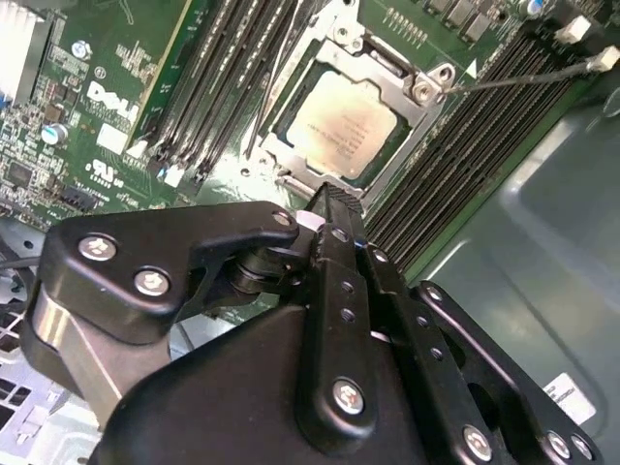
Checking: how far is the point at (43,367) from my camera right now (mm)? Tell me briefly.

The range from the camera to the point at (43,367) is 80 mm.

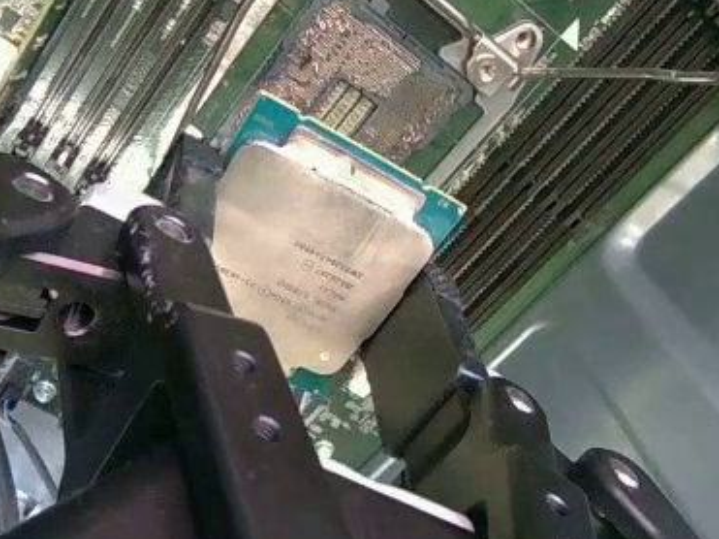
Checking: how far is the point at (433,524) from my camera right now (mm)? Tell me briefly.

The range from the camera to the point at (433,524) is 93 mm.

